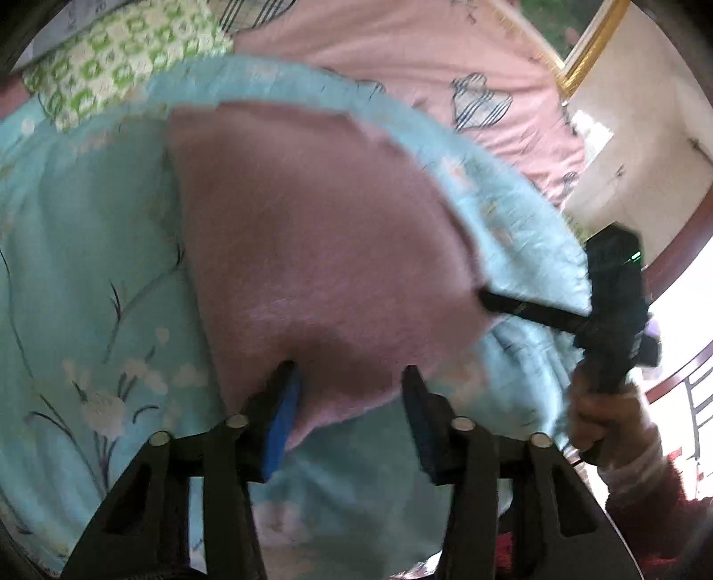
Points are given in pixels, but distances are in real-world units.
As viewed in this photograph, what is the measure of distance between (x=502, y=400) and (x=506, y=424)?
0.020 metres

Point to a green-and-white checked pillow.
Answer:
(120,67)

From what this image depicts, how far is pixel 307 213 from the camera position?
130mm

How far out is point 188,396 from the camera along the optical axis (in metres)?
0.099

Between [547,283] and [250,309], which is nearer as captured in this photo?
[250,309]

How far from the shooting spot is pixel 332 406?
4.41 inches

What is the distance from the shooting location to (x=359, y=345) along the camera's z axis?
0.124 m

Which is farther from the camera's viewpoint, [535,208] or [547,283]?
[535,208]

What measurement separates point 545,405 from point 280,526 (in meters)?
0.247

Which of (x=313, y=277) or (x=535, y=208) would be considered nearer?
(x=313, y=277)

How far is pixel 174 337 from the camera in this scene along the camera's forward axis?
0.111 m

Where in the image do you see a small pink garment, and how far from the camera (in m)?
(311, 232), 0.127 m

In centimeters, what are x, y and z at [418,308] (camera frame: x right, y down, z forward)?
(3.6, 0.6, 14.6)

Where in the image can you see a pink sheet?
(401, 53)

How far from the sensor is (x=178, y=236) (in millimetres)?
142

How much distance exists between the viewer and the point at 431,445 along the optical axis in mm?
70

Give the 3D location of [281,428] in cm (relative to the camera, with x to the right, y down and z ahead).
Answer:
(-2.3, 4.2, 7.9)

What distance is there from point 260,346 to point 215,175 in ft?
0.315

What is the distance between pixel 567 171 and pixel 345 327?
40.15 inches

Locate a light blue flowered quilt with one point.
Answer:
[89, 267]

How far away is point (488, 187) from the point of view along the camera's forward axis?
1.476 ft
